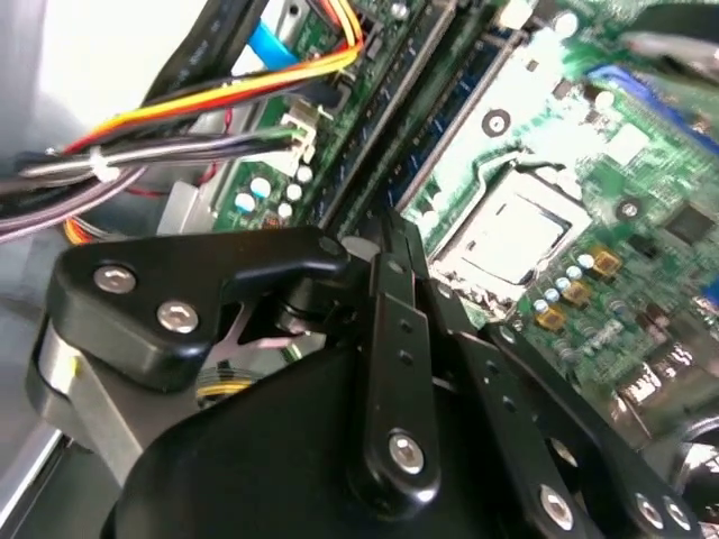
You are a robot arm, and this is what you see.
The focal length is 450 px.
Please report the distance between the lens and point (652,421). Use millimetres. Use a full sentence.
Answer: From where the picture was taken, point (652,421) is about 241 mm away.
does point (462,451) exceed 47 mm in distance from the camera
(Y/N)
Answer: Y
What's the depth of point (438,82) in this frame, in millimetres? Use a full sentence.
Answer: In camera coordinates, point (438,82) has a depth of 159 mm.
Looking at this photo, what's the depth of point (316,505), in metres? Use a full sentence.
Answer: Seen from the camera, point (316,505) lies at a depth of 0.061 m.
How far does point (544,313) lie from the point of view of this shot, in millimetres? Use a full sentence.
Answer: The camera is separated from point (544,313) by 219 mm.
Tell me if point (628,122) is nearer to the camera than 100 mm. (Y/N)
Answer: N
